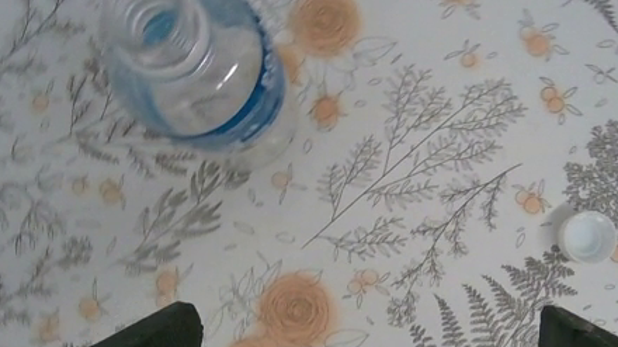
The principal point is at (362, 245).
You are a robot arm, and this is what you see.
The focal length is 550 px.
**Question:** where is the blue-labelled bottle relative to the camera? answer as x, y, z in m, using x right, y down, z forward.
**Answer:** (-0.058, -0.062, 0.186)

